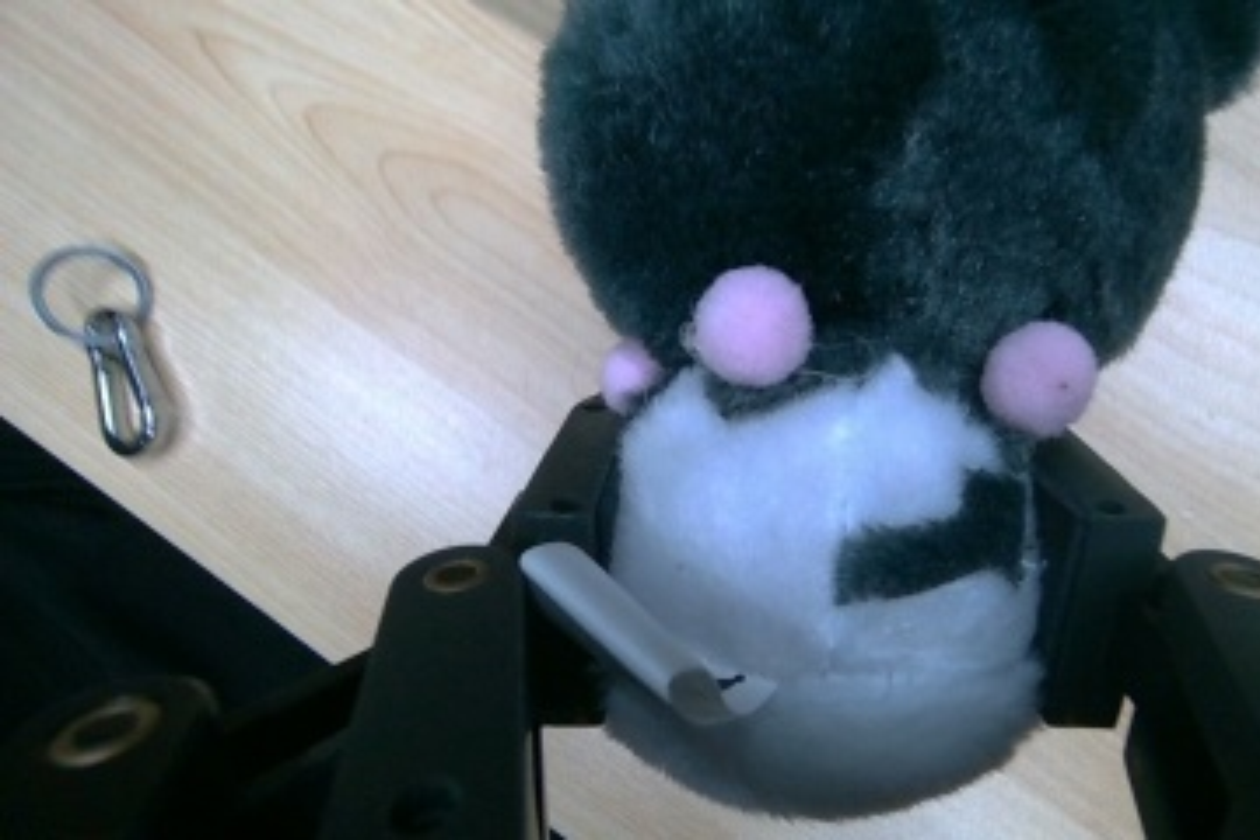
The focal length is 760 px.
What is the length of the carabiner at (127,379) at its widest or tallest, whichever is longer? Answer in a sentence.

Judging from the image, the carabiner at (127,379) is about 4.4 cm long.

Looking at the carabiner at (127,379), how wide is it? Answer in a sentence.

The real width of the carabiner at (127,379) is roughly 1.9 cm.

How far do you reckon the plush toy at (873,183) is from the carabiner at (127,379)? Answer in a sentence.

The 3D distance between the plush toy at (873,183) and the carabiner at (127,379) comes to 26.7 cm.

